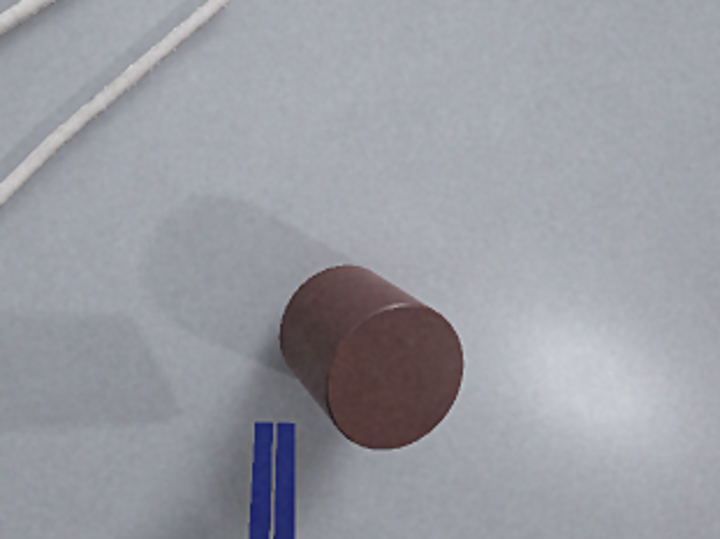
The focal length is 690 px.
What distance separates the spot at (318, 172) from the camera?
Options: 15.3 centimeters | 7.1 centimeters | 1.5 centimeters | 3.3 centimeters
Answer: 15.3 centimeters
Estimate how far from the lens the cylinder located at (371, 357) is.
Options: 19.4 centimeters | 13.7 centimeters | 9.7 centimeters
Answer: 13.7 centimeters
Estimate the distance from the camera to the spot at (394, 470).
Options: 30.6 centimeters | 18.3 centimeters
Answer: 18.3 centimeters
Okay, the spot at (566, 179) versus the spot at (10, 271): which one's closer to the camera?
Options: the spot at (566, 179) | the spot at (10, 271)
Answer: the spot at (10, 271)
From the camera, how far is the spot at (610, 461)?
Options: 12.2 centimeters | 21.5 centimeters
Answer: 21.5 centimeters
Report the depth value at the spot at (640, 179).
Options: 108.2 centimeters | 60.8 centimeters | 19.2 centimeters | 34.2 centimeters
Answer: 19.2 centimeters
